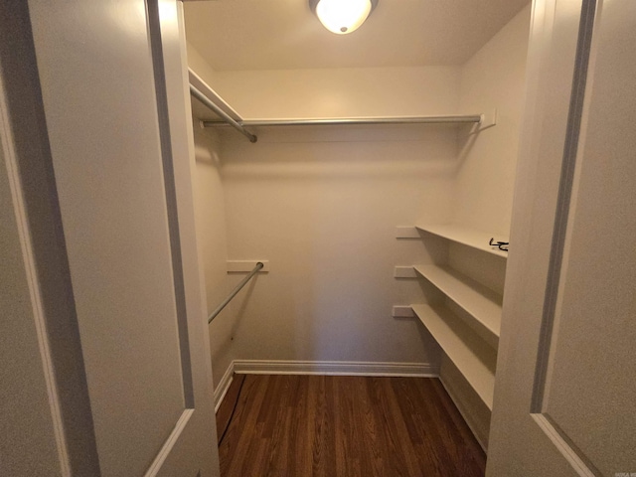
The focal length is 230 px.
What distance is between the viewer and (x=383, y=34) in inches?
52.0

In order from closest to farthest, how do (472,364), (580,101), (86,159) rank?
(86,159), (580,101), (472,364)

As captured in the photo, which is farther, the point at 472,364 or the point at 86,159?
the point at 472,364

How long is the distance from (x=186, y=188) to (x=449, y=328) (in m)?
1.76

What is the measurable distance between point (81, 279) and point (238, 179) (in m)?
1.60

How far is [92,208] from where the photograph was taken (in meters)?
0.35

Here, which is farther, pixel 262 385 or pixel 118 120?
pixel 262 385

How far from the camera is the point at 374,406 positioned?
1665 millimetres

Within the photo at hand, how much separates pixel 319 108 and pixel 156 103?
4.77ft

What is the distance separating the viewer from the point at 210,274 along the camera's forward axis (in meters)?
1.60

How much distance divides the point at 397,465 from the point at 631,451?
1.29 m

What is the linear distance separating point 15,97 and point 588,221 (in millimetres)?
876

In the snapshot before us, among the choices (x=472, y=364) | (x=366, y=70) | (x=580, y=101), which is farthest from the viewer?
(x=366, y=70)

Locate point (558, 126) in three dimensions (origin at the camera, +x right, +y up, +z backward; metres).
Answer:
(0.50, 0.23, -0.48)

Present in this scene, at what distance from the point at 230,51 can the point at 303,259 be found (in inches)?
58.3

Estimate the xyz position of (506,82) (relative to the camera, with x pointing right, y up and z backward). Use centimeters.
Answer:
(101, 84, -125)

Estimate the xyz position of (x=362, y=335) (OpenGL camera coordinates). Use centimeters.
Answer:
(37, -81, -195)

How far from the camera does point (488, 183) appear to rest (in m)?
1.40

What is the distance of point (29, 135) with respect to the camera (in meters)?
0.28

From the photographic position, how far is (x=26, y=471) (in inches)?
11.0

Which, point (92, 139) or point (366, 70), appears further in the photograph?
point (366, 70)

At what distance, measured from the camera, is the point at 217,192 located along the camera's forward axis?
172cm

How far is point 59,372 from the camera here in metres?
0.31
